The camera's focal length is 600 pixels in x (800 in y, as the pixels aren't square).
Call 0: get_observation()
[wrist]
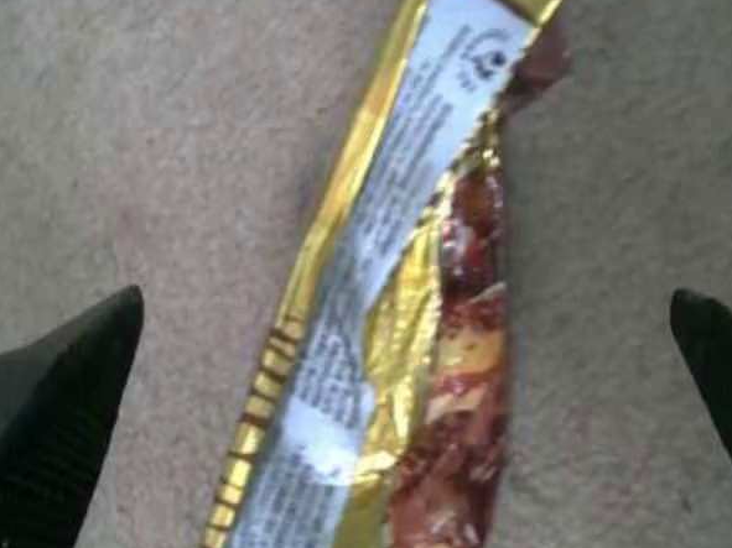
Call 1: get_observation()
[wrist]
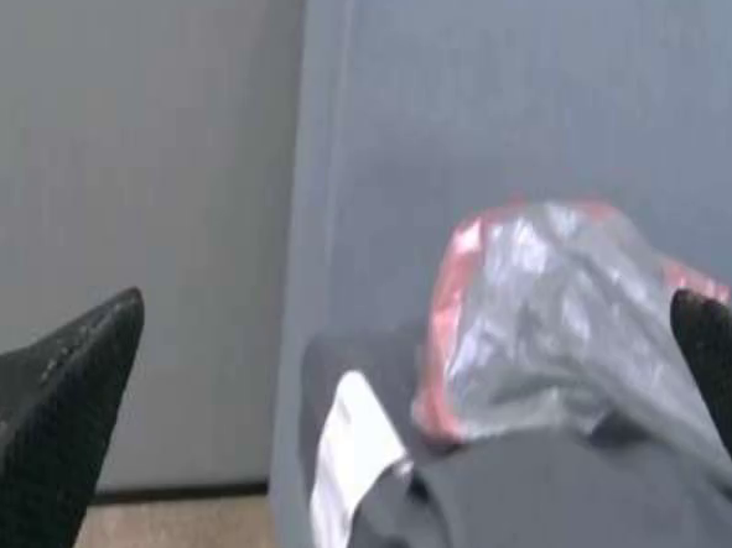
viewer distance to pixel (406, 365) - 16.5 inches.
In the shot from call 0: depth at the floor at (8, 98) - 8.7 inches.
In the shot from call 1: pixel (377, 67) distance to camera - 20.6 inches.
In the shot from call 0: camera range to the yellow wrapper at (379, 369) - 6.5 inches.
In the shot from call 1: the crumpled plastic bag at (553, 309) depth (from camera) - 14.7 inches.
